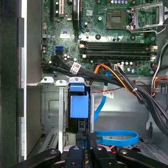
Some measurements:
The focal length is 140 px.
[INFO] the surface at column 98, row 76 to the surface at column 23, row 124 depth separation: 93 millimetres
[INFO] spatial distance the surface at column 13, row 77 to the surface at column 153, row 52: 271 millimetres
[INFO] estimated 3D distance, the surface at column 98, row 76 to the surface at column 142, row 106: 155 millimetres
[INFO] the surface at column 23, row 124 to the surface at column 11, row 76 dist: 54 millimetres
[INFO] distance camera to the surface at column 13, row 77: 142 millimetres
